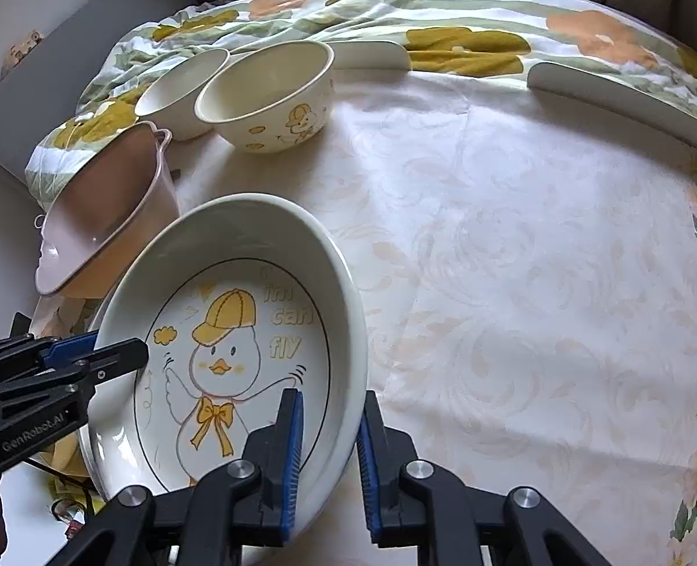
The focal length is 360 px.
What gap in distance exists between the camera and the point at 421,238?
20.0cm

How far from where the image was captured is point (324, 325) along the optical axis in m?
0.14

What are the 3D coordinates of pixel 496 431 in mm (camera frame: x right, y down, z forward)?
(71, 69, 146)

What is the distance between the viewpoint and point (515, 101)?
23.0 centimetres

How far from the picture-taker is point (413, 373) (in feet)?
0.55

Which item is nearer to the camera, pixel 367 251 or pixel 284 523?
pixel 284 523

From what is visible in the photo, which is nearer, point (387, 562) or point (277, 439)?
point (277, 439)

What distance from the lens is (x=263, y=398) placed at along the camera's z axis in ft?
0.45

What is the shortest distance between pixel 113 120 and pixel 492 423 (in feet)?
2.98

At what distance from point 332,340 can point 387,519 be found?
78 millimetres

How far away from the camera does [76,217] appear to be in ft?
0.86

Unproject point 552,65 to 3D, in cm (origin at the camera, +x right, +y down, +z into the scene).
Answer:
(16.0, -17.2, 20.4)

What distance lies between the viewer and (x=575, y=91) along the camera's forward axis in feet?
0.69

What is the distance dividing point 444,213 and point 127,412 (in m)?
0.21

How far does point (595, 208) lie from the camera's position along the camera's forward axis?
0.597ft

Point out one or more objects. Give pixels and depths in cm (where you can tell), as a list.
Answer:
- floral blanket (440, 6)
- pale tablecloth (527, 276): 17.6 cm

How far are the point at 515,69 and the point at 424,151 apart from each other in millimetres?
477
